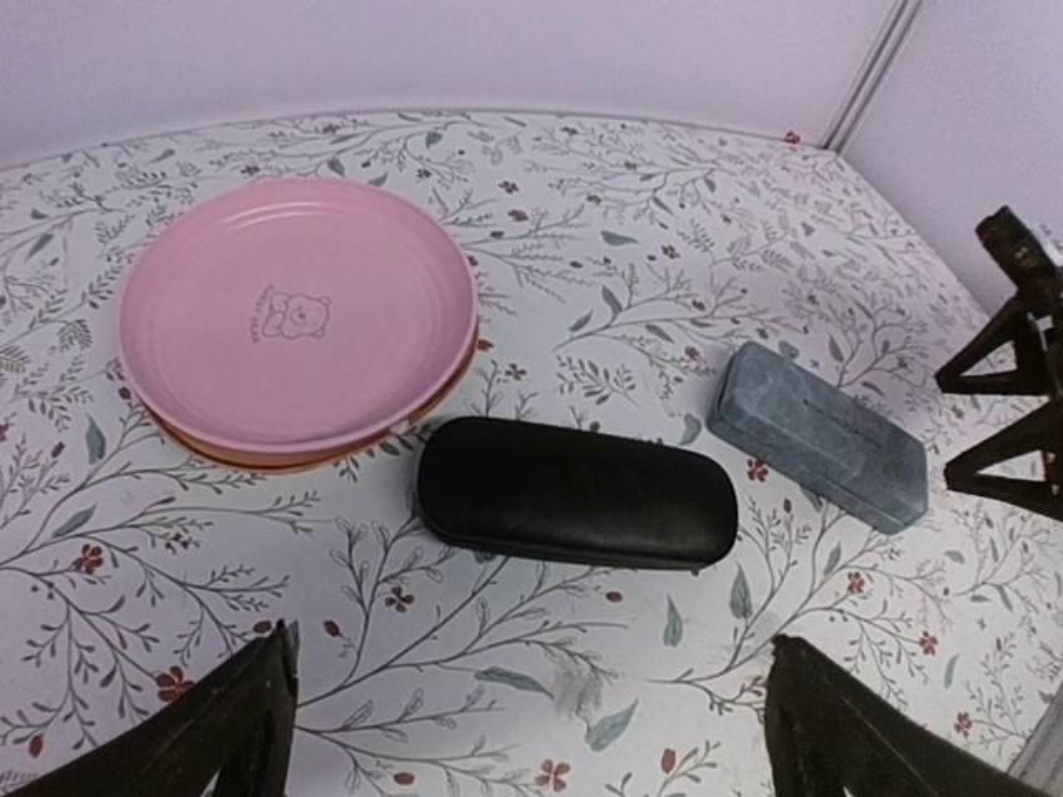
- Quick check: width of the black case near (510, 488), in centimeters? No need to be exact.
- 6 centimeters, roughly.
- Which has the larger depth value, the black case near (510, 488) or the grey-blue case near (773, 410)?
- The grey-blue case is more distant.
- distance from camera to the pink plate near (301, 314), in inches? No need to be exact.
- Depth: 12 inches.
